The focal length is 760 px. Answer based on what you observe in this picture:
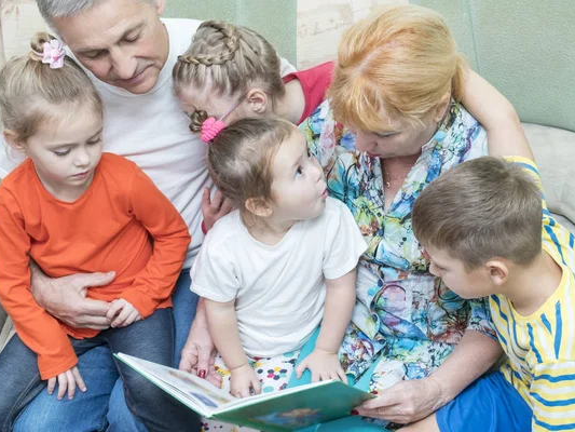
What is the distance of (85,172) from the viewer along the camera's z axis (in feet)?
5.55

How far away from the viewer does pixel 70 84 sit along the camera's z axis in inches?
65.0

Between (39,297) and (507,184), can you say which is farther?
(39,297)

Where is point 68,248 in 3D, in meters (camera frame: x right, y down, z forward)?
(-0.52, 0.08, 1.81)

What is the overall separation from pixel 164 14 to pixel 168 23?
0.76ft

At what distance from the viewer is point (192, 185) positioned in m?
1.95

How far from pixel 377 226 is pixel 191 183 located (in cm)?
51

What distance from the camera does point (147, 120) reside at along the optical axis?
1868mm

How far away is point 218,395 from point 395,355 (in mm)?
422

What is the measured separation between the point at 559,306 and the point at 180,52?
1055 mm

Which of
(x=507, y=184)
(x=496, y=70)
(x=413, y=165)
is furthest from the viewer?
(x=496, y=70)

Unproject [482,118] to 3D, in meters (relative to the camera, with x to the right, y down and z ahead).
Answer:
(0.41, -0.21, 1.61)

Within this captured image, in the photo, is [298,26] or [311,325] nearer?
[311,325]

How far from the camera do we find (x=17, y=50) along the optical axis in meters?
2.14

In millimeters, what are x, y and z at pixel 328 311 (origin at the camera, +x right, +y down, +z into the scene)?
(94, 219, 1746)

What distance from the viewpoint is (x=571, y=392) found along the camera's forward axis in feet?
4.58

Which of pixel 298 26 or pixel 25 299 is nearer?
pixel 25 299

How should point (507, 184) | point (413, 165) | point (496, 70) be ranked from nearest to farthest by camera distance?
point (507, 184) < point (413, 165) < point (496, 70)

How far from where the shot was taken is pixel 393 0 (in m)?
2.11

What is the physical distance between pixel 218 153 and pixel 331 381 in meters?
0.54

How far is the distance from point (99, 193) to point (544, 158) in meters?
1.16

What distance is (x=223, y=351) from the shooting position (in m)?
1.75

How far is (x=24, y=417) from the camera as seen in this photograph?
1730 mm
